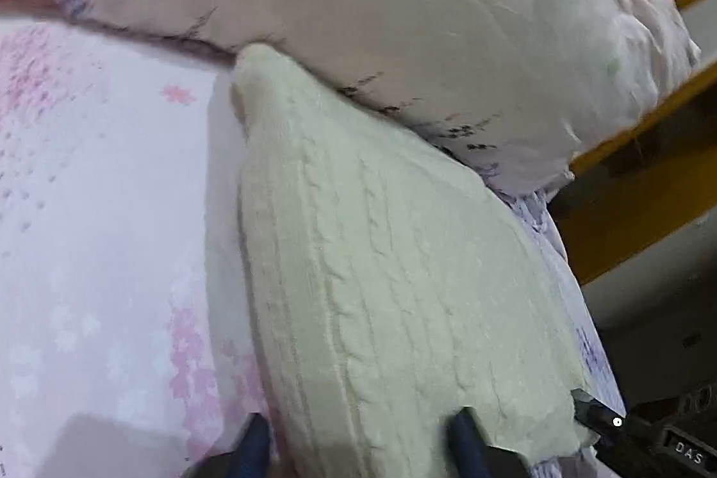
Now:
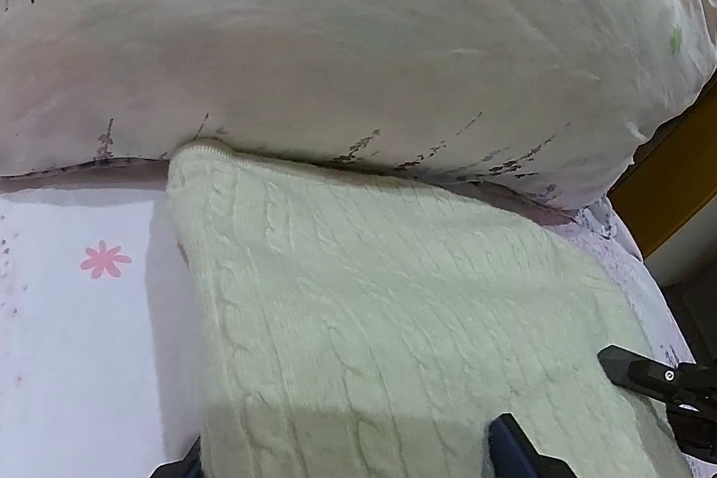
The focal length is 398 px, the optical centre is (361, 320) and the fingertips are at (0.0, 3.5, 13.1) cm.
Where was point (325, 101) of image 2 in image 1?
[356, 41]
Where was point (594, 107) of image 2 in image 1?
[538, 100]
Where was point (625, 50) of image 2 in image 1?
[566, 62]
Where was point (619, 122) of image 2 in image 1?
[557, 118]
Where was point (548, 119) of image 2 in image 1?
[500, 98]
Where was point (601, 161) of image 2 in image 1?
[539, 149]
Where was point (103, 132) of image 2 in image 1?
[203, 15]
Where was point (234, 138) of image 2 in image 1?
[289, 48]
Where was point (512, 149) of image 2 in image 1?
[469, 116]
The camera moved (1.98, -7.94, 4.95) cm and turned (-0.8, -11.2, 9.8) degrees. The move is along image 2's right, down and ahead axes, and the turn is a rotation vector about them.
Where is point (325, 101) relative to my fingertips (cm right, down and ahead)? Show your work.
In image 1: (356, 41)
Lens distortion: too large to triangulate
Depth ≈ 14.0 cm
Right of the camera ≈ -1.5 cm
Down from the camera ≈ -8.7 cm
Offset = (right, down, depth) − fingertips = (-1.5, -8.7, 14.0) − (0.0, 3.5, 13.1) = (-1.5, -12.2, 0.9) cm
If I closed now, would that point be between the fingertips? no
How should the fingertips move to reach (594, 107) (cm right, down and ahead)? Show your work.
In image 1: (538, 100)
Lens distortion: too large to triangulate
Depth ≈ 17.0 cm
Right of the camera ≈ 13.0 cm
Down from the camera ≈ -11.9 cm
Offset = (right, down, depth) − fingertips = (13.0, -11.9, 17.0) − (0.0, 3.5, 13.1) = (13.0, -15.4, 3.9) cm
If I closed now, would that point be between the fingertips? no
